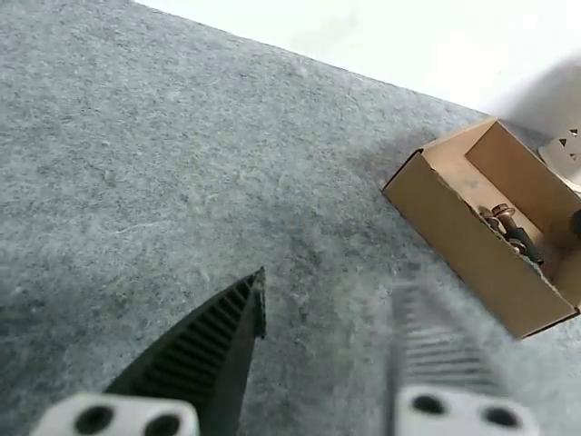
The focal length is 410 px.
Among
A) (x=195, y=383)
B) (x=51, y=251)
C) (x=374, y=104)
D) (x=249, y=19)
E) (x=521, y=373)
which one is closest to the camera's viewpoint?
(x=195, y=383)

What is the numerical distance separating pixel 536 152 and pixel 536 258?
257 millimetres

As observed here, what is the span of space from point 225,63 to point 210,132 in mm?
93

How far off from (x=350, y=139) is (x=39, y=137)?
0.239 metres

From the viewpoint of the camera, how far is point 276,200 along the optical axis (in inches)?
11.22

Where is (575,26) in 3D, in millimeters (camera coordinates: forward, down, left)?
(450, -210, -315)

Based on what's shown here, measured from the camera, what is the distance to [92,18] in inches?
12.62

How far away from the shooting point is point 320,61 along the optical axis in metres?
0.427

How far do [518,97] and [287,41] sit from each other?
316 millimetres

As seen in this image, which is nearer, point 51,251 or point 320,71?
point 51,251

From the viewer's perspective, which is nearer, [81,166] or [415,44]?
[81,166]

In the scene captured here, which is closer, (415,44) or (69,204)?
(69,204)

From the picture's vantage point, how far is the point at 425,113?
46.2 centimetres

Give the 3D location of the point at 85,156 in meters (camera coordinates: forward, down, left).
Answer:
(0.241, -0.035, 0.120)

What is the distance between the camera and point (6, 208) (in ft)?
0.666

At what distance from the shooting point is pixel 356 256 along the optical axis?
0.283 metres

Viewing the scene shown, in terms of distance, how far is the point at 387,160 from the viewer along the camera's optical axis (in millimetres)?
371

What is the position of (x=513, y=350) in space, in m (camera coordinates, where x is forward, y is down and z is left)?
(0.290, 0.094, -0.157)

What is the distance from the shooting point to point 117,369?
0.181 meters

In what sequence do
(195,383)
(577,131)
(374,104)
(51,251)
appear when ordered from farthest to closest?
1. (577,131)
2. (374,104)
3. (51,251)
4. (195,383)

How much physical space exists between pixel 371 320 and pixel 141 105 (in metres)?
0.211

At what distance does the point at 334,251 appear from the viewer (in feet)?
0.910

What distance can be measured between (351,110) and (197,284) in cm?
24.9
